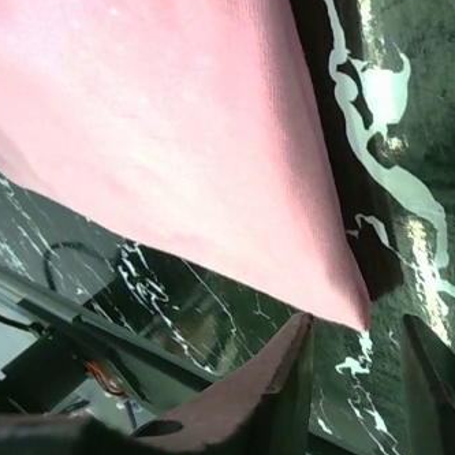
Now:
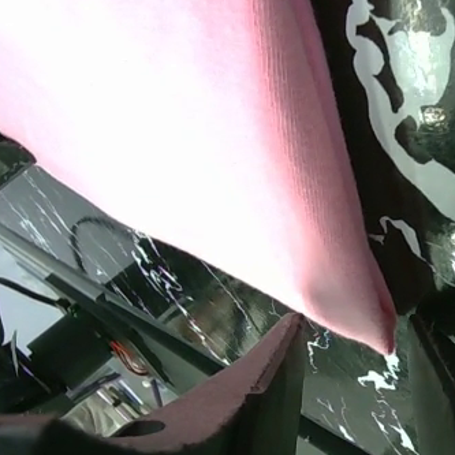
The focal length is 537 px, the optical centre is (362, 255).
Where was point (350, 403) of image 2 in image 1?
[328, 393]
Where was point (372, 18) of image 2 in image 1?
[349, 59]
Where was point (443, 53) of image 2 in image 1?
[402, 85]
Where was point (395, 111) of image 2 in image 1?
[367, 128]
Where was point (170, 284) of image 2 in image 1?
[156, 296]
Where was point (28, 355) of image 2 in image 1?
[2, 379]
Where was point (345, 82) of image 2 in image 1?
[327, 107]
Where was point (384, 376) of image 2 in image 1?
[359, 360]
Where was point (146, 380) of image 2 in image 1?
[120, 402]
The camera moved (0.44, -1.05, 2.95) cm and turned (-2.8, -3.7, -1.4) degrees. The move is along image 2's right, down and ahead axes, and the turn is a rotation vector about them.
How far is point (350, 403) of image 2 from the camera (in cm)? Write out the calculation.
Match in image 1: (328, 393)
Lens distortion: small
Corrected for the turn = (328, 393) rotated by (2.8, 3.7, 1.4) degrees = (360, 365)
Disparity in y = 365 − 403 = -38 px
Pixels from centre = 365 − 255 = 110 px
Depth = (focal length × move down − pixels from centre × move ahead) ÷ disparity = (537 × (-1.05) − 110 × 2.95) ÷ (-38) = (-563.85 − 324.5) ÷ (-38) = -888.35 ÷ (-38) = 23.4 cm
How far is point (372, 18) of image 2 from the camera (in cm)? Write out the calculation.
Match in image 1: (349, 59)
Lens distortion: small
Corrected for the turn = (349, 59) rotated by (2.8, 3.7, 1.4) degrees = (389, 29)
Disparity in x = 389 − 372 = 17 px
Pixels from centre = 389 − 362 = 27 px
Depth = (focal length × move right − pixels from centre × move ahead) ÷ disparity = (537 × 0.44 − 27 × 2.95) ÷ 17 = (236.28 − 79.65) ÷ 17 = 156.63 ÷ 17 = 9.2 cm
